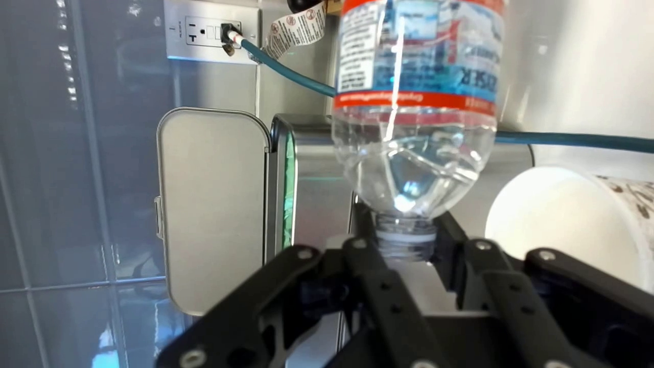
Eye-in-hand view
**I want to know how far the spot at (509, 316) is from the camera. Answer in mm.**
85 mm

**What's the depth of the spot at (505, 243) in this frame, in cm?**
20.8 cm

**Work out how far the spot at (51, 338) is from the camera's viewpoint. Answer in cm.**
55.5 cm

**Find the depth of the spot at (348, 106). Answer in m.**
0.146 m

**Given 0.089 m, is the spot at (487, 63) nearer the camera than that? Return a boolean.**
false

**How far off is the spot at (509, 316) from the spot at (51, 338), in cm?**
68.0 cm

